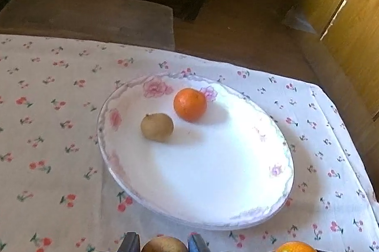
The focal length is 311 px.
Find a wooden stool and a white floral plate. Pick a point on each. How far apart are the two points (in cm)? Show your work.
Wooden stool: pixel (84, 15), depth ≈ 41.8 cm
White floral plate: pixel (246, 217), depth ≈ 24.3 cm
Offset in the image plane ≈ 33.3 cm
Depth offset = 41.8 − 24.3 = 17.5 cm
Total distance = √(offset in the image plane² + depth offset²) = √(33.3² + 17.5²) = 37.6 cm
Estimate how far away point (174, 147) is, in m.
0.297
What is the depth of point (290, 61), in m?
1.032
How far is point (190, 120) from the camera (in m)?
0.321
